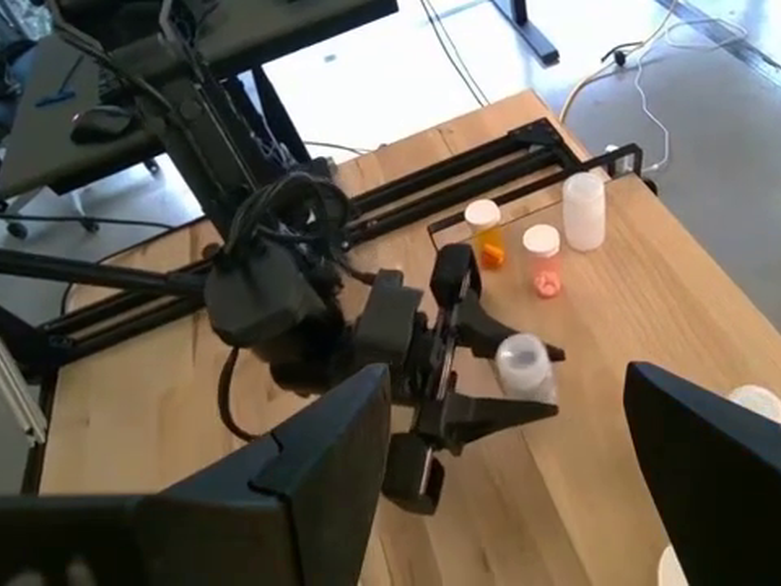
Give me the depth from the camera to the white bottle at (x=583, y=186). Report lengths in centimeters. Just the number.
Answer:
40.9
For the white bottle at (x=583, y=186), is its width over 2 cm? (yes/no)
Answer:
Yes
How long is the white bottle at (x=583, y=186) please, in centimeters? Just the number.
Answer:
6.4
